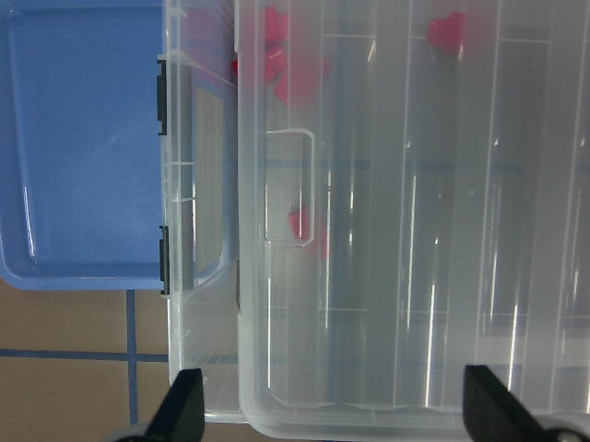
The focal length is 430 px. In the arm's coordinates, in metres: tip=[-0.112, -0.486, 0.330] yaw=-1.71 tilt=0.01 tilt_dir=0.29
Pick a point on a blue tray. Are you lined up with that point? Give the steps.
Blue tray: pixel (80, 195)
Spot straight below the gripper: (312, 244)
Offset right in the image ~ -0.260 m
Offset up in the image ~ 0.060 m
Image right, in the arm's axes = (cos(yaw), sin(yaw)) = (cos(-1.71), sin(-1.71)) = (-0.139, -0.990)
Image up, in the arm's axes = (-sin(yaw), cos(yaw)) = (0.990, -0.139)
Move = offset right * image right + offset up * image up = -0.260 * (-0.139, -0.990) + 0.060 * (0.990, -0.139) = (0.096, 0.249) m
Target = tip + move = (-0.112, -0.486) + (0.096, 0.249) = (-0.016, -0.237) m
Length of the move = sqrt(0.096**2 + 0.249**2) = 0.267 m
Lined up (within 0.02 m)? 0.267 >= 0.02, so no
